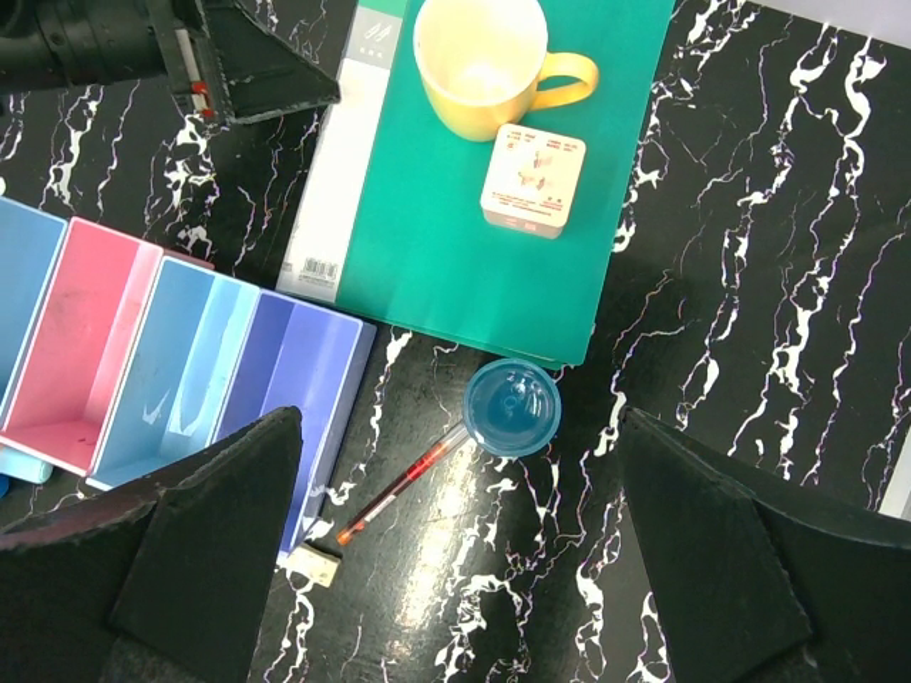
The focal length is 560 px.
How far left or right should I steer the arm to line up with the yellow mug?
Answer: right by 1.8 centimeters
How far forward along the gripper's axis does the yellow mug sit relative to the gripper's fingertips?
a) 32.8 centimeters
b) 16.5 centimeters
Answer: a
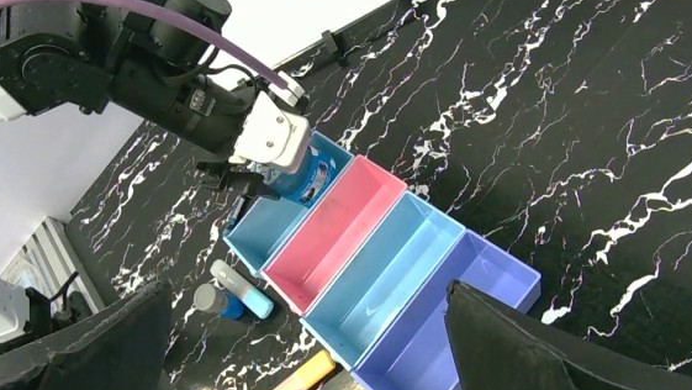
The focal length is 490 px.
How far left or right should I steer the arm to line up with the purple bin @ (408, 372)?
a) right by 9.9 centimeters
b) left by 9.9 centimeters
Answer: a
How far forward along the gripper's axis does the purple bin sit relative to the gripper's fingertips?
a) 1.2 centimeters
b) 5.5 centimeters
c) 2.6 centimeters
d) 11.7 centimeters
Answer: d
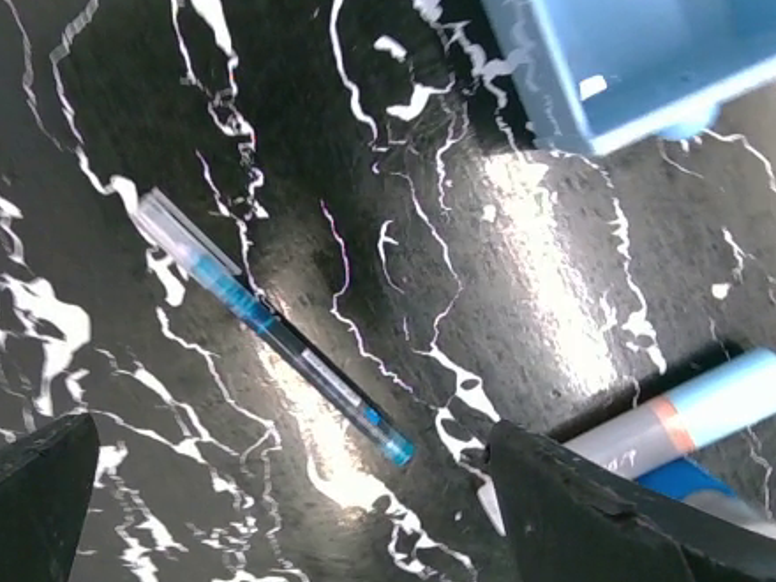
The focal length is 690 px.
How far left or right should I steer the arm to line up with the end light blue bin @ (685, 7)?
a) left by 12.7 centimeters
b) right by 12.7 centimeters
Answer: b
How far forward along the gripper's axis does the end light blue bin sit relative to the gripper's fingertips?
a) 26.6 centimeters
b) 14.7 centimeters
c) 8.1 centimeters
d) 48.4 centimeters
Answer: b
